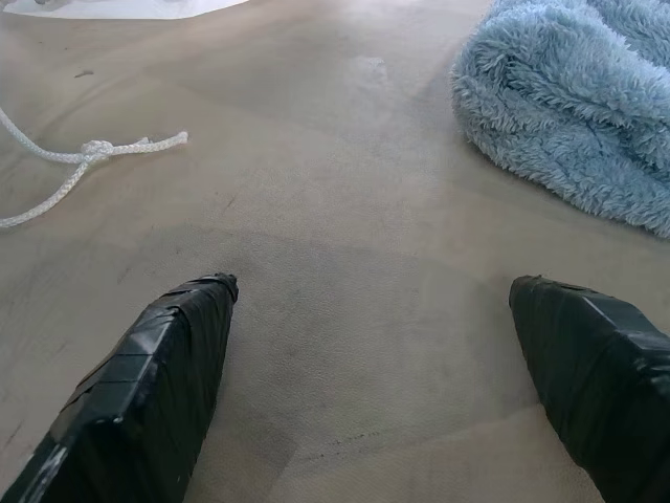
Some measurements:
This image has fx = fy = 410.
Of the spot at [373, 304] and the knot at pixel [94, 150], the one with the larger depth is the knot at pixel [94, 150].
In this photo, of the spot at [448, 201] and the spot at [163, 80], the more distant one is the spot at [163, 80].
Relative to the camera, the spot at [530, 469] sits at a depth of 8.0 cm.
